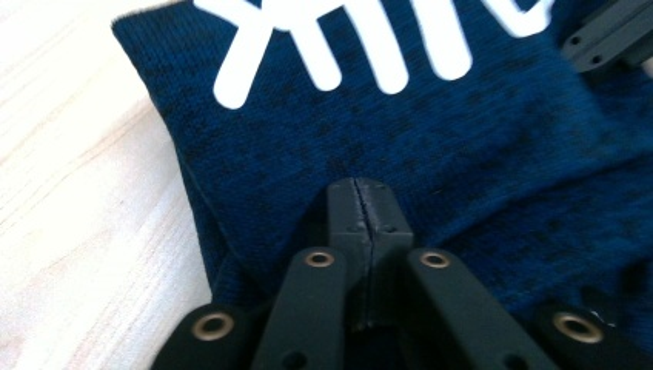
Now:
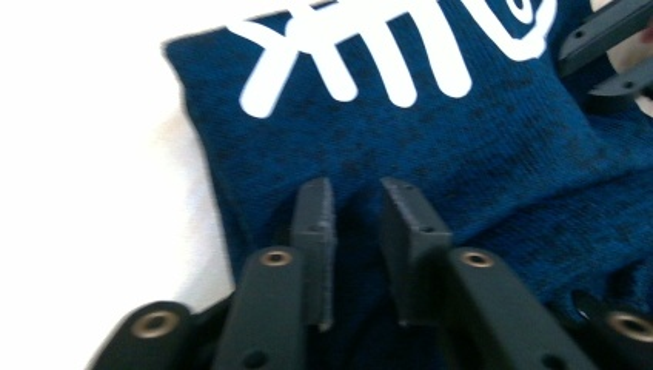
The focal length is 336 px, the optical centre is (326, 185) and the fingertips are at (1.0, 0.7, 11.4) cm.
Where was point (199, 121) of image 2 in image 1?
[166, 114]
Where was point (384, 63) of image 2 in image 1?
[372, 43]
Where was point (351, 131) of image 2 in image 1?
[337, 124]
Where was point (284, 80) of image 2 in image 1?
[259, 65]
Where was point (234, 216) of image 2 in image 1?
[213, 220]
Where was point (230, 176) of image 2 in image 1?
[206, 177]
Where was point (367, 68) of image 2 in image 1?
[353, 49]
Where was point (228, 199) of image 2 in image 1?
[206, 202]
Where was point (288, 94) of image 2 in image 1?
[265, 80]
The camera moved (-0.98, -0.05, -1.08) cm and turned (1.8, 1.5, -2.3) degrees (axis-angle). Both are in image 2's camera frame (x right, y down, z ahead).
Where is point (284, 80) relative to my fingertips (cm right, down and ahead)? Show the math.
Same point in image 1: (259, 65)
Lens distortion: small
Corrected for the turn = (259, 65) rotated by (-1.8, -1.5, 2.3) degrees = (255, 73)
Shift in x = 255 − 284 = -29 px
Pixels from centre = 255 − 326 = -71 px
Depth = (focal length × move right − pixels from centre × move ahead) ÷ shift = (336 × (-0.98) − (-71) × (-1.08)) ÷ (-29) = (-329.28 − 76.68) ÷ (-29) = -405.96 ÷ (-29) = 14.0 cm
Right of the camera = (x − centre x) × depth ÷ focal length = (284 − 326) × 14.0 ÷ 336 = -1.8 cm
Down from the camera = (y − centre y) × depth ÷ focal length = (80 − 185) × 14.0 ÷ 336 = -4.4 cm
From the fingertips = (right, down, depth) − fingertips = (-1.8, -4.4, 14.0) − (1.0, 0.7, 11.4) = (-2.8, -5.1, 2.6) cm
Between the fingers? no
